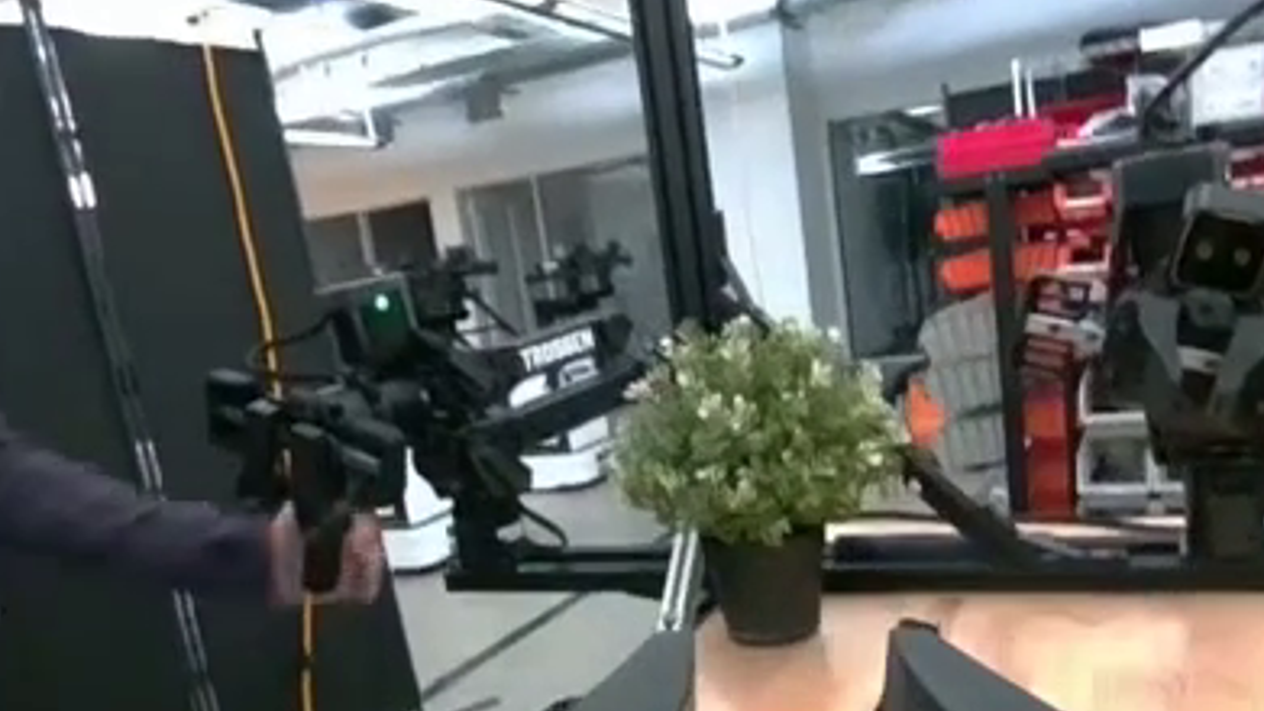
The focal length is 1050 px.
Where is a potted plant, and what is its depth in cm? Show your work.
Pixel: (761, 428)
Edge pixels: (631, 410), (840, 519)
Apparent size = sqrt((840 - 631)^2 + (519 - 410)^2) = 236 px
Physical size ≈ 15.3 cm
Depth = focal length * physical size / apparent size = 1050 * 15.3 / 236 = 68.1 cm
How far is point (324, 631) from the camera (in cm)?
275.3
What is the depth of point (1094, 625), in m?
0.675
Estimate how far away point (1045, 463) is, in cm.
268.9
